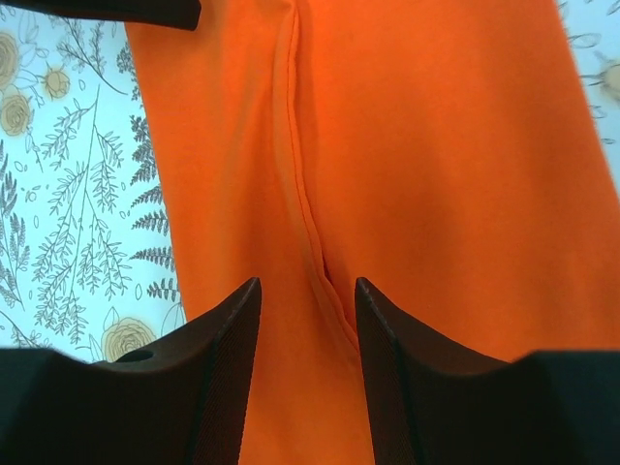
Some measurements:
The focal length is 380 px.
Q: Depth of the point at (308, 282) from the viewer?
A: approx. 7.2 in
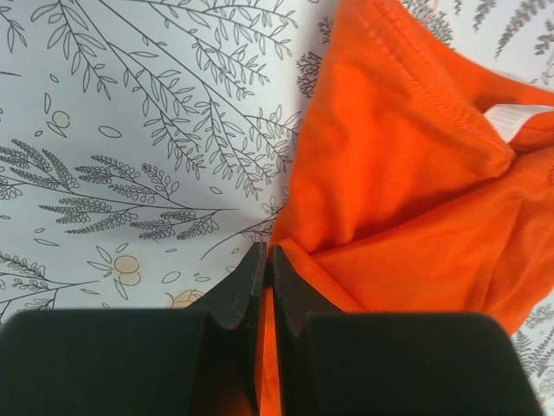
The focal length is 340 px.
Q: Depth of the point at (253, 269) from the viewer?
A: approx. 4.3 in
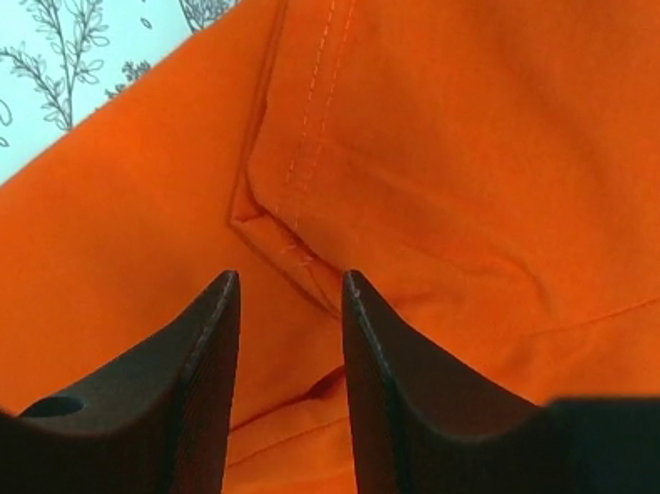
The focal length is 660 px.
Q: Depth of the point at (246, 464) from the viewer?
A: approx. 7.9 in
